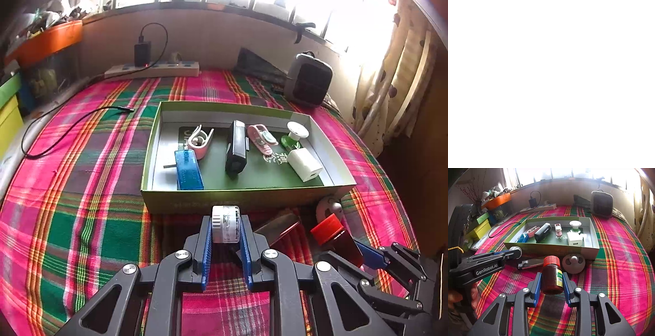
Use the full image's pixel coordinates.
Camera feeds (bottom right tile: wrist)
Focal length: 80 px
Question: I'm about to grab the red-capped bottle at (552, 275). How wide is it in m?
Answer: approx. 0.028 m

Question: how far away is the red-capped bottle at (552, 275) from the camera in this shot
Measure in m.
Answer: approx. 0.102 m

